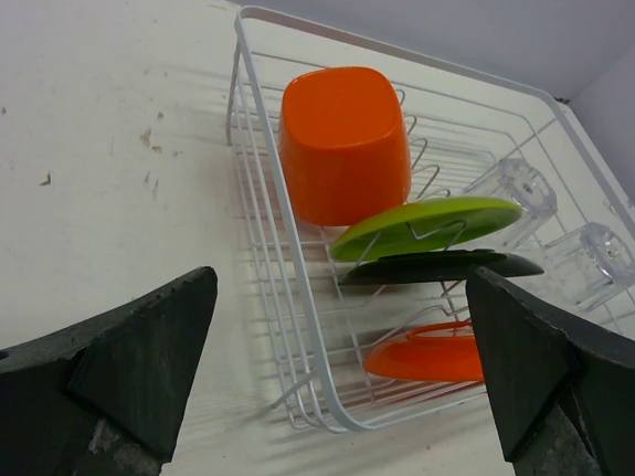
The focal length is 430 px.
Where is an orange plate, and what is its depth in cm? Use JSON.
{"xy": [433, 353], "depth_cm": 26.6}
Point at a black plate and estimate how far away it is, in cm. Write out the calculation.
Pixel: (427, 266)
Edge pixels: (348, 272), (530, 260)
Apparent size = √((530 − 348)² + (272 − 260)²) = 182 px
Real size ≈ 13.0 cm
Depth = focal length × real size ÷ apparent size = 430 × 13.0 ÷ 182 = 30.7 cm
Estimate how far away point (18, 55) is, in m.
0.34
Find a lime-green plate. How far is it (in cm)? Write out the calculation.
Pixel: (395, 226)
Edge pixels: (334, 243), (519, 208)
Apparent size = √((519 − 334)² + (243 − 208)²) = 188 px
Real size ≈ 13.6 cm
Depth = focal length × real size ÷ apparent size = 430 × 13.6 ÷ 188 = 31.1 cm
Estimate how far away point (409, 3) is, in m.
0.59
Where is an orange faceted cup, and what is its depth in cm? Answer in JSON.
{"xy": [345, 150], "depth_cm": 29.5}
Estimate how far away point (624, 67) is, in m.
0.84
